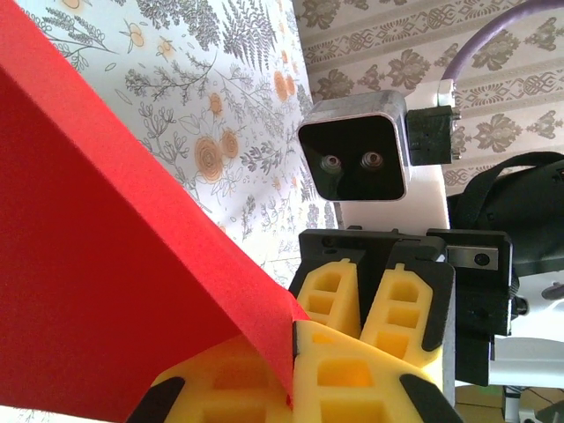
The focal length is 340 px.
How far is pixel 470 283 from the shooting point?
0.510 feet

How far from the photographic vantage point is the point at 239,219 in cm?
33.4

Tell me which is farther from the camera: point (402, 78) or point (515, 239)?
point (402, 78)

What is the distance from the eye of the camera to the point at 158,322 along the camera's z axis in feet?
0.269

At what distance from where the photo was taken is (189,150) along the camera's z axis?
276 millimetres

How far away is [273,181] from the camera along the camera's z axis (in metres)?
0.414

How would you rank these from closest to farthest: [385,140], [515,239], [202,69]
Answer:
[385,140] → [515,239] → [202,69]

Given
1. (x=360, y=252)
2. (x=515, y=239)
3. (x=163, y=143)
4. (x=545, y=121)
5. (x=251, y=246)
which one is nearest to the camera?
(x=360, y=252)

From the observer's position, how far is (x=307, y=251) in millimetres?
176

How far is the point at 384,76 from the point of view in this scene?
0.629m

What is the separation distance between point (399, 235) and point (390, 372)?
4.00 inches

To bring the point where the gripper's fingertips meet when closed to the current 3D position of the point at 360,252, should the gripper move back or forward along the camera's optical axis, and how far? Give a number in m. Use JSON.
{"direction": "forward", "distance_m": 0.062}

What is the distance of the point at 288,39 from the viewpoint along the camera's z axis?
0.514 m

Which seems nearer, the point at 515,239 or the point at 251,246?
the point at 515,239

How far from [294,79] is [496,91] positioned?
13.89 inches

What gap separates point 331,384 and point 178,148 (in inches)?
9.04

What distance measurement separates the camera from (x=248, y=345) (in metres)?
0.075

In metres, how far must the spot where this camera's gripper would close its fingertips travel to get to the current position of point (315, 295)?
0.044

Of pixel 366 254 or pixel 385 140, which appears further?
pixel 366 254

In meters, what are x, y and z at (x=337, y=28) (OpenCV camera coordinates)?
(0.097, -0.337, 0.627)

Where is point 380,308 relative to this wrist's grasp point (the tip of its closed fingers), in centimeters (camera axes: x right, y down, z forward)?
(3.2, 0.0, 2.9)

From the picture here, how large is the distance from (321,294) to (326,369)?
2.66 inches

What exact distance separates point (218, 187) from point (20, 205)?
0.248 metres

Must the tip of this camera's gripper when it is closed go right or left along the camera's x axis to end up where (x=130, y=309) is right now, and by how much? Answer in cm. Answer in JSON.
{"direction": "left", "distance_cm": 3.7}

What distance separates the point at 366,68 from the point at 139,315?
2.141 ft

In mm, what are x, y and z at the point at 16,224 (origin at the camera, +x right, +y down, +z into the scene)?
(-49, 2, 62)

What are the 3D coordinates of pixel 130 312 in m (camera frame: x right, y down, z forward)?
(-0.036, 0.023, 0.079)
